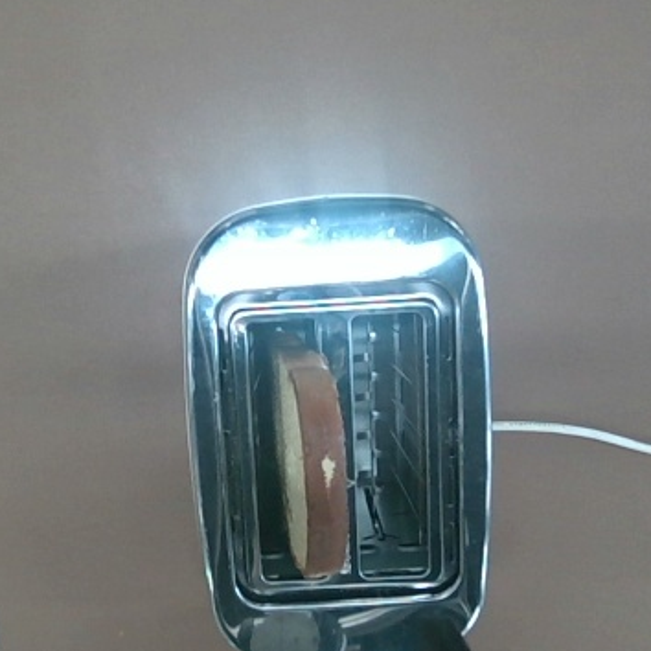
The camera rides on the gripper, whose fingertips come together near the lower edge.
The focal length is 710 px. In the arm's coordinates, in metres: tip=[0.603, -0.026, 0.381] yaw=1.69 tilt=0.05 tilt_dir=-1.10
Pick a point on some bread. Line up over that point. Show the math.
Bread: pixel (311, 462)
Where the gripper would land: (257, 434)
Error right in the image ≈ 0.026 m
Error up in the image ≈ 0.000 m
Image right, in the arm's axes = (cos(yaw), sin(yaw)) = (cos(1.69), sin(1.69)) = (-0.119, 0.993)
Image up, in the arm's axes = (-sin(yaw), cos(yaw)) = (-0.993, -0.119)
Move = error right · image right + error up · image up = 0.026 · (-0.119, 0.993) + 0.000 · (-0.993, -0.119) = (-0.003, 0.026) m
Goal = tip + move = (0.603, -0.026) + (-0.003, 0.026) = (0.600, 0.000) m
Length of the move = √((-0.003)² + 0.026²) = 0.026 m
Already lined up (within 0.02 m)? 0.026 ≥ 0.02, so no
